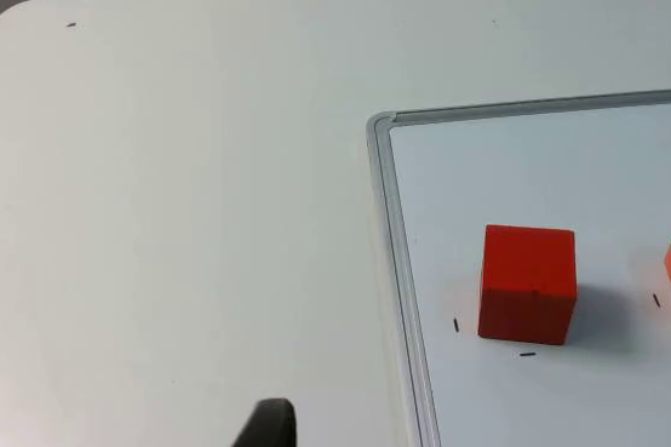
width across the red cube: 1.9 inches
sensor-to-red cube distance: 16.2 inches
distance from the red cube at pixel <529, 278> to the whiteboard at pixel <595, 424>: 3.4 inches
